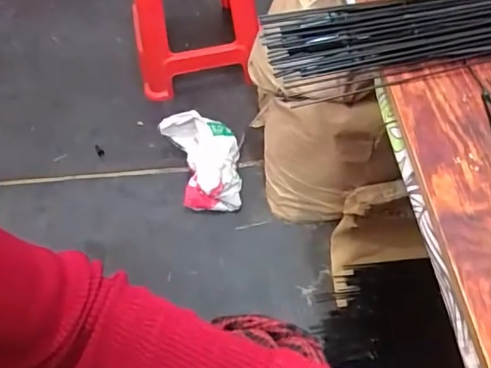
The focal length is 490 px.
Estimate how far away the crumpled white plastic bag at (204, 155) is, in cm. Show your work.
Opposite edges: (190, 110), (224, 212)
Actual span ≈ 28.7 cm
Span in the image = √((224 − 190)² + (212 − 110)²) = 108 px
Distance from the camera = focal length × actual span ÷ span in the image = 490 × 28.7 ÷ 108 = 130.2 cm
